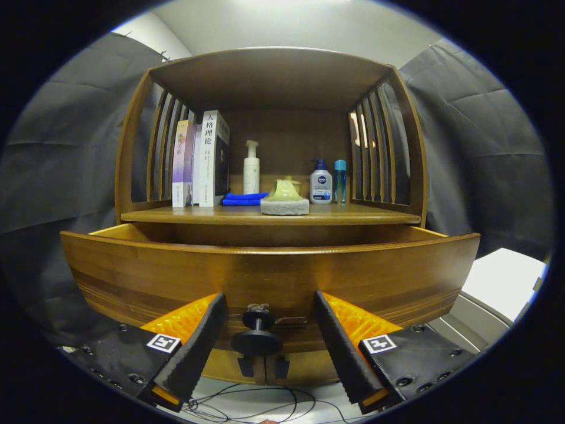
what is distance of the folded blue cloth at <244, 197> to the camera About 44.7cm.
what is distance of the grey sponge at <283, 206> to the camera About 27.6cm.
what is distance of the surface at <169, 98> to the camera About 38.0cm.
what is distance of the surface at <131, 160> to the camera About 27.3cm.
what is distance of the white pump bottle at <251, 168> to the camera About 49.7cm.
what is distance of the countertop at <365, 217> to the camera About 26.9cm.
